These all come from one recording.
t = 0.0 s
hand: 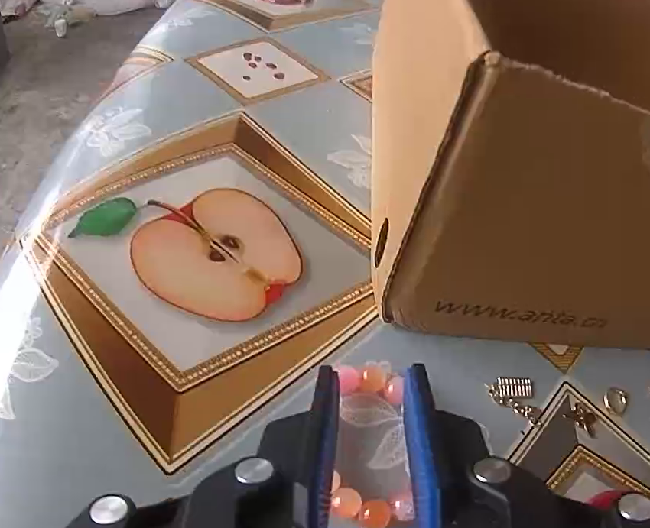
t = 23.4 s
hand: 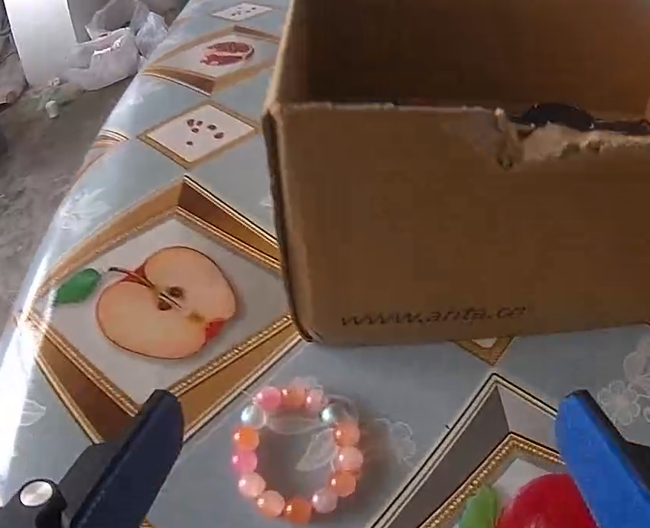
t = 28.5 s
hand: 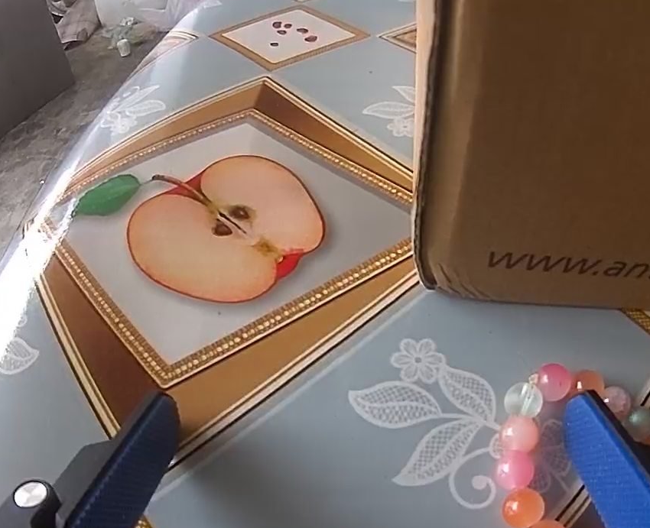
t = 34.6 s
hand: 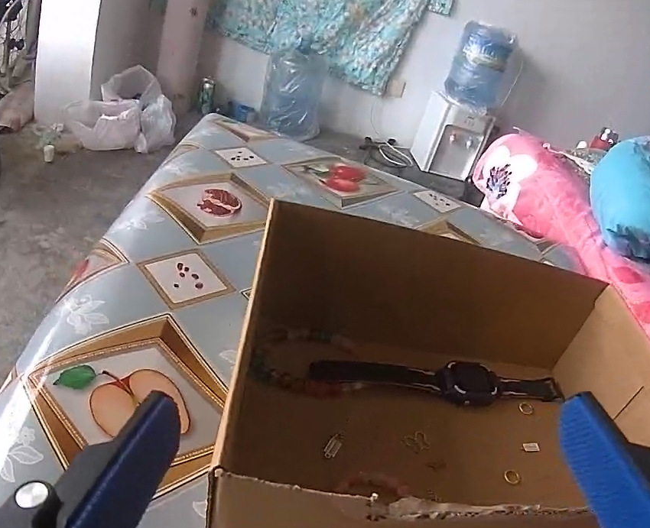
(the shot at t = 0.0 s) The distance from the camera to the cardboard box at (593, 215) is 11.8 cm.
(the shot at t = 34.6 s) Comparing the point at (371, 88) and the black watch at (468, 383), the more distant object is the point at (371, 88).
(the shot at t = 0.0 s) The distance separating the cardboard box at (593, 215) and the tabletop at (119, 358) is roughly 16.0 cm.
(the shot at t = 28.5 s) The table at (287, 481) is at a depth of 10.3 cm.
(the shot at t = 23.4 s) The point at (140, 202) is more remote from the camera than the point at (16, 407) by 8.8 cm.
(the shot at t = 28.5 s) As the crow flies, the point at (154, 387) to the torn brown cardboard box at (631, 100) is 13.1 cm.
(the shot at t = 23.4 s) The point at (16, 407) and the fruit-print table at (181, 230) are 12.8 cm apart.
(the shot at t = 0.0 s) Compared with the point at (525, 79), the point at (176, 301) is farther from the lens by 8.1 cm.
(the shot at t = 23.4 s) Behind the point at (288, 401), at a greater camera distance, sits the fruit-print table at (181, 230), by 6.9 cm.
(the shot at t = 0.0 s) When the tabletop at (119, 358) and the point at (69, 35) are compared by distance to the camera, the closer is the tabletop at (119, 358).
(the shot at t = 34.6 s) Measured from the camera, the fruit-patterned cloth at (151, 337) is 34.1 cm away.
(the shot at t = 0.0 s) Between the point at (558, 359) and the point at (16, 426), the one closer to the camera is the point at (16, 426).
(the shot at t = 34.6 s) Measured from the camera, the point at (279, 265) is 36.0 cm away.
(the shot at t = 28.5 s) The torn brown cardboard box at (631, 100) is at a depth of 7.1 cm.
